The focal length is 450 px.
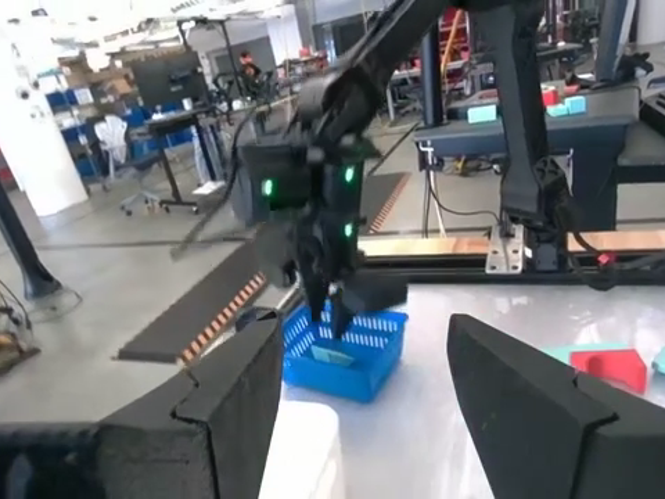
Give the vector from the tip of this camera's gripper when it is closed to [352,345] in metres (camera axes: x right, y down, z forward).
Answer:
(0.017, 0.106, 0.479)

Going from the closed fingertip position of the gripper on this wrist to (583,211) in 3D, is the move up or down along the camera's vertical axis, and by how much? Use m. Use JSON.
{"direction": "up", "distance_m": 0.099}

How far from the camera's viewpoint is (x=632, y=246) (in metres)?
0.65

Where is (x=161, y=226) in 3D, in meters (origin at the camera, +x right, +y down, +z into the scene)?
(-1.598, -0.212, 4.154)

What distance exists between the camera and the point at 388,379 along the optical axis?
1.736 feet

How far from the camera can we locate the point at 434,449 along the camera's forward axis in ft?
1.40

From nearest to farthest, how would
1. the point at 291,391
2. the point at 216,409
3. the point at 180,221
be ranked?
the point at 216,409
the point at 291,391
the point at 180,221

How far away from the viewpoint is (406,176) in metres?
3.80

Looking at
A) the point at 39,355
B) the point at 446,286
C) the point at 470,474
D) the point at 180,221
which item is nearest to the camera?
the point at 470,474

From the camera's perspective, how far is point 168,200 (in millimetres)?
4444

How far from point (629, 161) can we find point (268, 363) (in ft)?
3.25

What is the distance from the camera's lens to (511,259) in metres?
0.68

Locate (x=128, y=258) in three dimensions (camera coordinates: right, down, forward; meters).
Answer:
(-1.660, 0.074, 3.603)

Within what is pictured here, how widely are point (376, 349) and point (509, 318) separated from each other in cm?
17.9

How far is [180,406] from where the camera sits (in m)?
0.06

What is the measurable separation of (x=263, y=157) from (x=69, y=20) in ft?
17.50

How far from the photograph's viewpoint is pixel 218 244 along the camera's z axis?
346.2 cm

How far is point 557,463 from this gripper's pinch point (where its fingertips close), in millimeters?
52

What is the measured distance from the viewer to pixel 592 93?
102.9 centimetres

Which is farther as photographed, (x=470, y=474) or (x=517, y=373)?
(x=470, y=474)

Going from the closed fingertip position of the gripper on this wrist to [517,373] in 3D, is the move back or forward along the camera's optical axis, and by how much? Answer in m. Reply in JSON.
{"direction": "back", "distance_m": 0.035}

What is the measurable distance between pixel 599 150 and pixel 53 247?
15.289ft

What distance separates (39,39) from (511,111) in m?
5.35

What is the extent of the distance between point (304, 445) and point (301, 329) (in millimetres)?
240

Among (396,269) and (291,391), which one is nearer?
(291,391)

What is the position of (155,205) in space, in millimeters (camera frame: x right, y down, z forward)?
(-1927, -474, 4852)

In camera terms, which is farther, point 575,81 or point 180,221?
point 180,221
